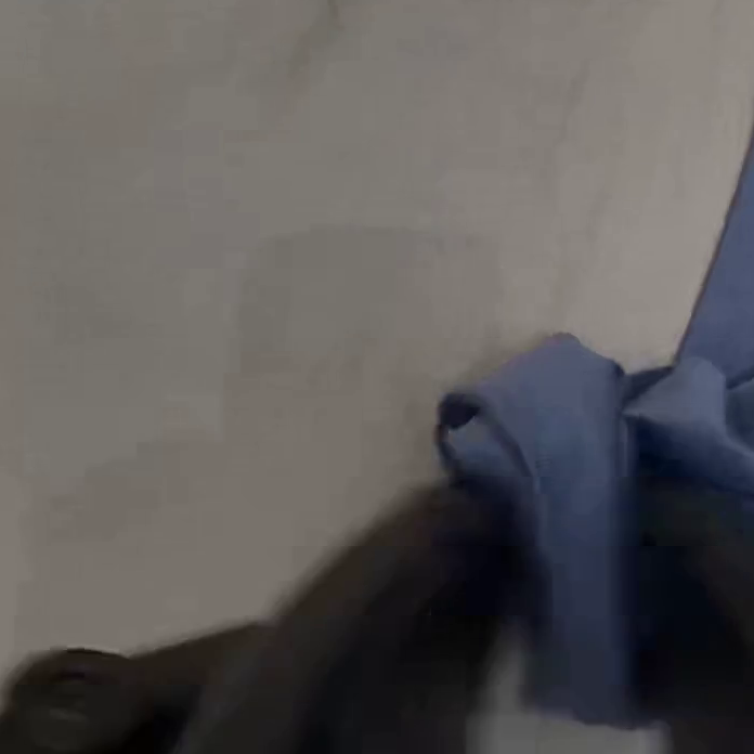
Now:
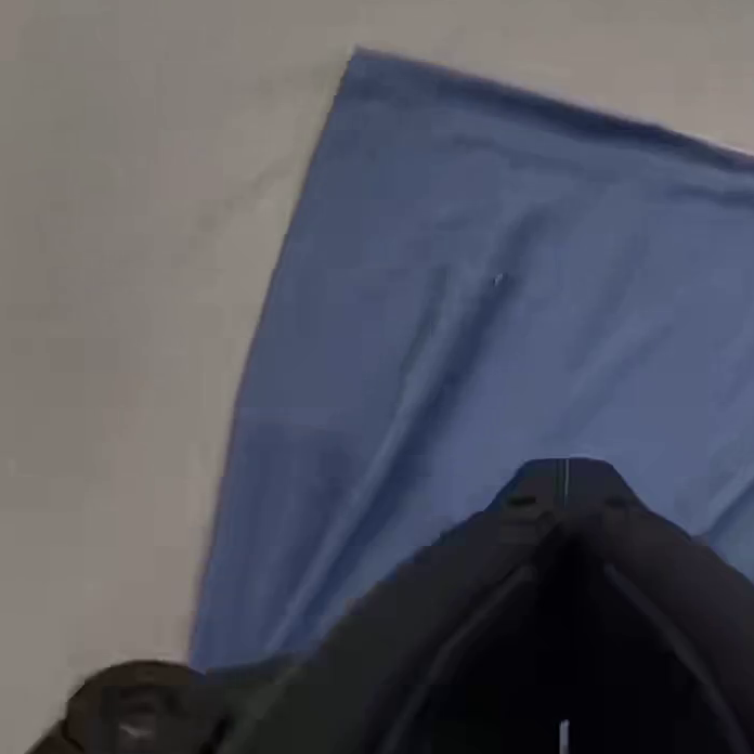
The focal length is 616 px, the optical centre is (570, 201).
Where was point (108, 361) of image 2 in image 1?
[139, 259]
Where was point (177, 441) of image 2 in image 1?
[284, 423]
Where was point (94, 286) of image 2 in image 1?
[116, 117]
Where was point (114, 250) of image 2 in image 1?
[154, 51]
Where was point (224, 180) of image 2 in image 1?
out of view
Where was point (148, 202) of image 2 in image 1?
out of view
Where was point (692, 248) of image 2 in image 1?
out of view
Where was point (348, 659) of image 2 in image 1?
on the gripper
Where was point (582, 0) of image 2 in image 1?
out of view
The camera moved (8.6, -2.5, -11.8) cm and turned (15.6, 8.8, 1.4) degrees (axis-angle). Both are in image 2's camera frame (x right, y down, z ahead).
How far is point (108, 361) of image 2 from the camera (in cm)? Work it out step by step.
Match in image 1: (139, 259)
Lens distortion: too large to triangulate
Depth: about 20.7 cm
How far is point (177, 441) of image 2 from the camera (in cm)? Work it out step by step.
Match in image 1: (284, 423)
Lens distortion: too large to triangulate
Depth: about 19.8 cm
